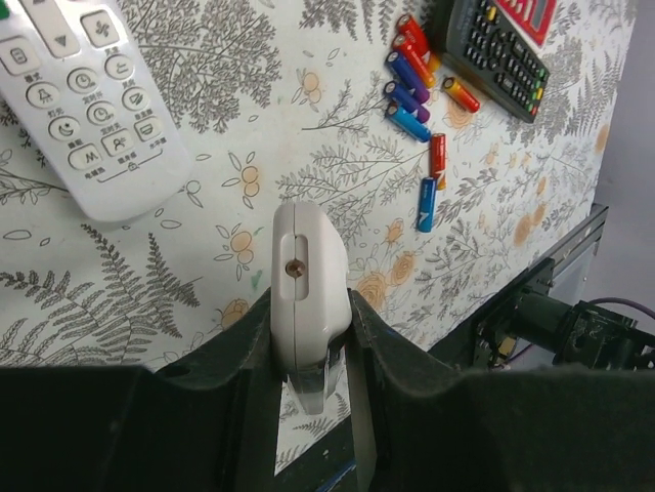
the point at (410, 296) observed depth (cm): 35
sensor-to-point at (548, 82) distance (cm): 39
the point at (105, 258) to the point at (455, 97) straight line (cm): 26
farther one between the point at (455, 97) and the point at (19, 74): point at (455, 97)
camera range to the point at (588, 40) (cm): 43
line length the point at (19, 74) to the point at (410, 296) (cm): 30
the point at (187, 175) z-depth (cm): 17
